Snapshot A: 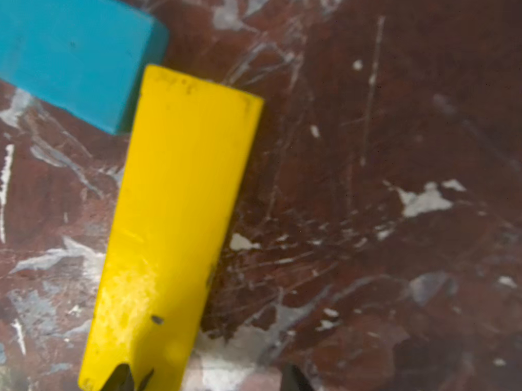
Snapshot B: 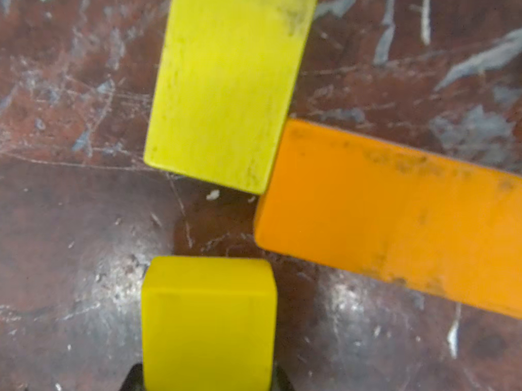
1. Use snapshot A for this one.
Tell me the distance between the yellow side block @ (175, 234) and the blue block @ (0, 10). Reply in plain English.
71 mm
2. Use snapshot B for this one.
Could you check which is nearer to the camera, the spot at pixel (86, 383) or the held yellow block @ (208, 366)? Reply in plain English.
The held yellow block @ (208, 366) is closest.
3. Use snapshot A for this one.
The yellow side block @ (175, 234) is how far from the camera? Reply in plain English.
The yellow side block @ (175, 234) sits about 89 mm away.
